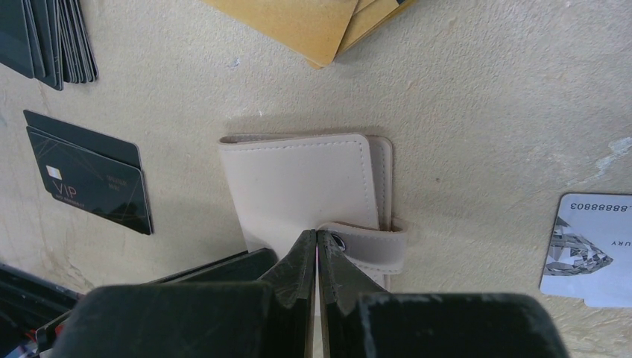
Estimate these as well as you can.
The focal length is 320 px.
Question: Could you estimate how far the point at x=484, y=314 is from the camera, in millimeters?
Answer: It's about 32 millimeters away.

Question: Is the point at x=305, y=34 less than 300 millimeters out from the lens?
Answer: Yes

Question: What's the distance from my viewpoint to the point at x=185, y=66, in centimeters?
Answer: That's 15.0 centimeters.

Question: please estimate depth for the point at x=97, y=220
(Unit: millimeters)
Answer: 235 millimeters from the camera.

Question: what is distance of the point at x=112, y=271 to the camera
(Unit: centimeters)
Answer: Its depth is about 26.4 centimeters.

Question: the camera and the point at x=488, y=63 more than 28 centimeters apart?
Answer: No

